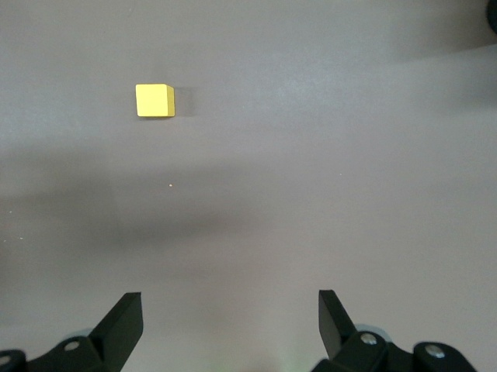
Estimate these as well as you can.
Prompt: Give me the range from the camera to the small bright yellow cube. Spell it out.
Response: Four hundred seventy-two millimetres.

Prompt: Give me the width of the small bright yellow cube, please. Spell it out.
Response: Fifty-nine millimetres.

